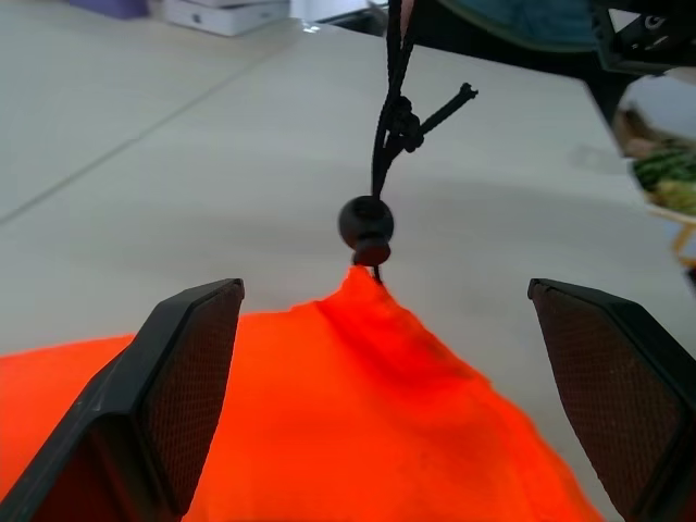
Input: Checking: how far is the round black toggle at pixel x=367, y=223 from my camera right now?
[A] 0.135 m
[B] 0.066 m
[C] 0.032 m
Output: A
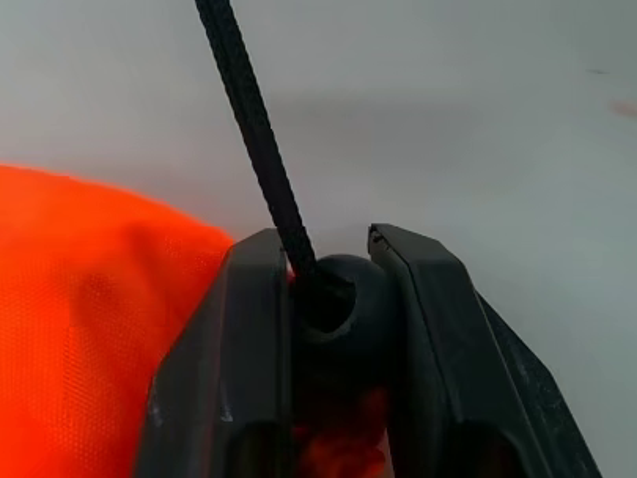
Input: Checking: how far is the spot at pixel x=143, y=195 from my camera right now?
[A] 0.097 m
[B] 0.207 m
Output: A
